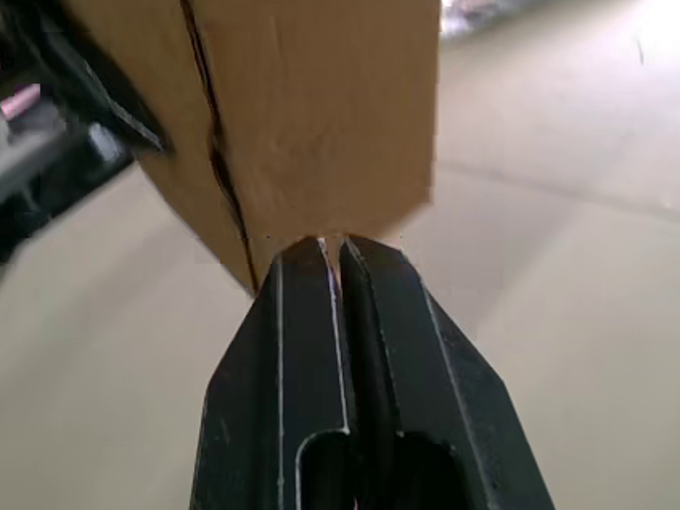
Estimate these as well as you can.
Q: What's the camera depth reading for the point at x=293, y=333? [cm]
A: Around 7.0 centimeters.
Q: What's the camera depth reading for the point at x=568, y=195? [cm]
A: Around 31.7 centimeters.
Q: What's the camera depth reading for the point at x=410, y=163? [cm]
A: Around 15.5 centimeters.
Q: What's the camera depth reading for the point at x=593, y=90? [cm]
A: Around 37.4 centimeters.
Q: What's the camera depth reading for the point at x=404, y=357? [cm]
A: Around 6.7 centimeters.
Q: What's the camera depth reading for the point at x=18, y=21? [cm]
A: Around 17.7 centimeters.
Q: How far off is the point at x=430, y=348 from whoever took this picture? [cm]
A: Somewhere near 6.9 centimeters.
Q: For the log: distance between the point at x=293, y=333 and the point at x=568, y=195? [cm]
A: I get 27.7 centimeters.
